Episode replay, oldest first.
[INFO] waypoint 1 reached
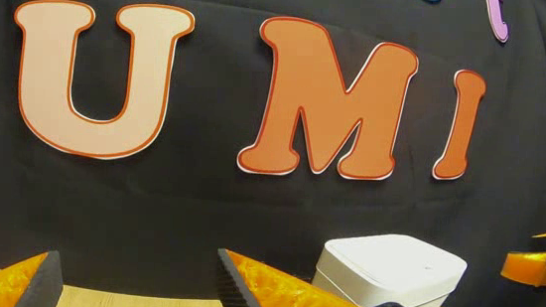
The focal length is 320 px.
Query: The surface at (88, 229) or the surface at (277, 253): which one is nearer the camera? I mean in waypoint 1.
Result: Depth-wise, of the surface at (88, 229) and the surface at (277, 253), the nearer is the surface at (88, 229).
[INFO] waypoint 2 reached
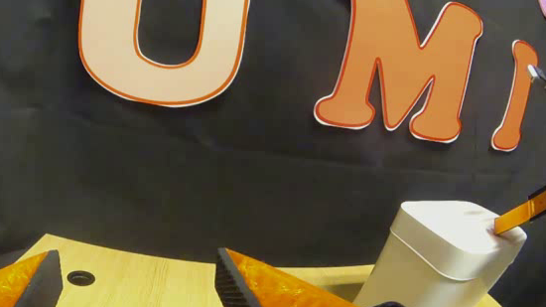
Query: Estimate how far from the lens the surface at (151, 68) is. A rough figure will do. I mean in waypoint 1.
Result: The image puts the surface at (151, 68) at a depth of 49 centimetres.
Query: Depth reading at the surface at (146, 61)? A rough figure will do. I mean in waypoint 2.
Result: In camera coordinates, the surface at (146, 61) has a depth of 48 centimetres.
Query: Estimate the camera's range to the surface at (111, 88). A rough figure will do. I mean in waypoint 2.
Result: The range from the camera to the surface at (111, 88) is 49 centimetres.
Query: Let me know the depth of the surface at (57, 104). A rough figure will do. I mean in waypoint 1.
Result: From where the picture was taken, the surface at (57, 104) is about 46 centimetres away.
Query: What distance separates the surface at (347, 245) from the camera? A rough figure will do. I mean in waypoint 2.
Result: The distance between the lens and the surface at (347, 245) is 70 centimetres.
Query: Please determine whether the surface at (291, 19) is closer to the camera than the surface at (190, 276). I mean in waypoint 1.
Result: yep
